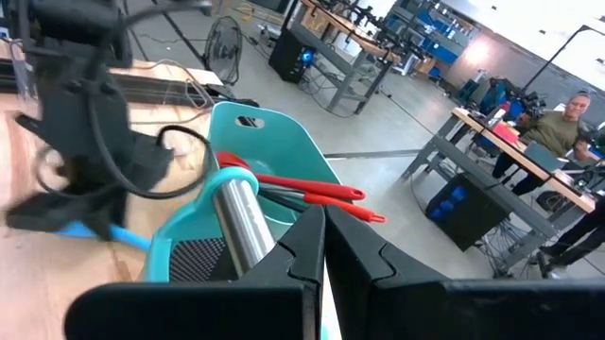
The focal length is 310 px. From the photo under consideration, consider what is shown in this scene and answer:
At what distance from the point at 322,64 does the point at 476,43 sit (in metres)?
2.927

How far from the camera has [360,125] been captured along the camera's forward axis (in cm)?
364.6

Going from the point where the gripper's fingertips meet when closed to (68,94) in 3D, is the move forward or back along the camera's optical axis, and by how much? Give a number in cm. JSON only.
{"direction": "forward", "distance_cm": 12.2}

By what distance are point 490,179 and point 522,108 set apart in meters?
0.822

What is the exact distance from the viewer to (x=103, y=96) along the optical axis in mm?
247

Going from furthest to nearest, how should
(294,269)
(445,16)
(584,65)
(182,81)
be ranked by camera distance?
1. (445,16)
2. (584,65)
3. (182,81)
4. (294,269)

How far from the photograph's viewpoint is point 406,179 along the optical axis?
10.117 feet

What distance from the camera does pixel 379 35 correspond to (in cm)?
345.6

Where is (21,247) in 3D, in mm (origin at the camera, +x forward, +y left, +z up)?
(324, 297, -86)

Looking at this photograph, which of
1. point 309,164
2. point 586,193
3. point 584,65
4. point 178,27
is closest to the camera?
point 309,164

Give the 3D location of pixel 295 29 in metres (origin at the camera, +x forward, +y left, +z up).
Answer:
(3.562, 0.062, 1.595)

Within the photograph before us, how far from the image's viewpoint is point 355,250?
2.80 inches

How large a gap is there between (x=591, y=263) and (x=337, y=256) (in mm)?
4638

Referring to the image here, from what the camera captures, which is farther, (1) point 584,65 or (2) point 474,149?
(1) point 584,65

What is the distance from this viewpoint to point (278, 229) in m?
0.379

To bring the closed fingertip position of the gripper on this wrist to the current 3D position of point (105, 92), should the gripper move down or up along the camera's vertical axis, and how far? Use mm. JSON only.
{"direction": "up", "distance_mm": 79}

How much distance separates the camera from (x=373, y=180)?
2.740 m

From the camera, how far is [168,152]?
372mm

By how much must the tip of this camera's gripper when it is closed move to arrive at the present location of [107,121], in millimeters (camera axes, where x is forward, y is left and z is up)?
(147, 173, 57)

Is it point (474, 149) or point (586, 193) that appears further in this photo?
point (474, 149)

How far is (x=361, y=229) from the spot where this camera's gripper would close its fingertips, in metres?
0.027

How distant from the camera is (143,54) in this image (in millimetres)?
2485

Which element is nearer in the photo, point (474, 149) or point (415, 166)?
point (415, 166)

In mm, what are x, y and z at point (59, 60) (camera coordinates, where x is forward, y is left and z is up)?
(251, 200, 88)

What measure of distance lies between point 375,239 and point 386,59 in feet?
11.965

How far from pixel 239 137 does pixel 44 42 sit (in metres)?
0.347

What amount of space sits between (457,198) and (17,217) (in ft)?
9.056
